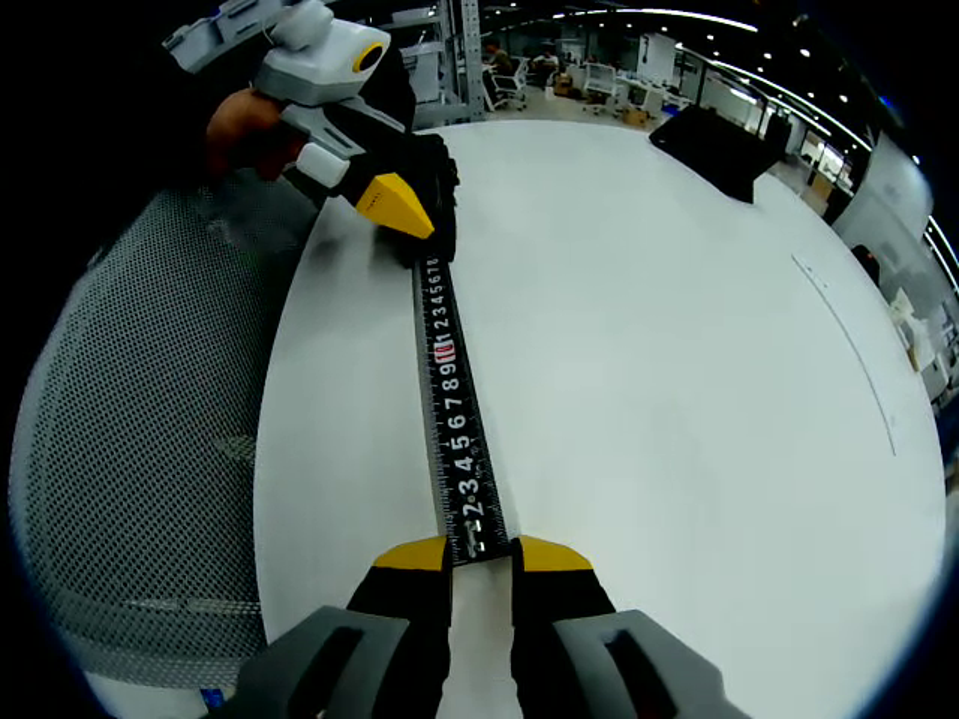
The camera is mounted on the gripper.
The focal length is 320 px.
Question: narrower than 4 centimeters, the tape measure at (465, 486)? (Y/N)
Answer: Y

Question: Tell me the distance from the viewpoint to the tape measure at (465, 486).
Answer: 11.7 centimeters

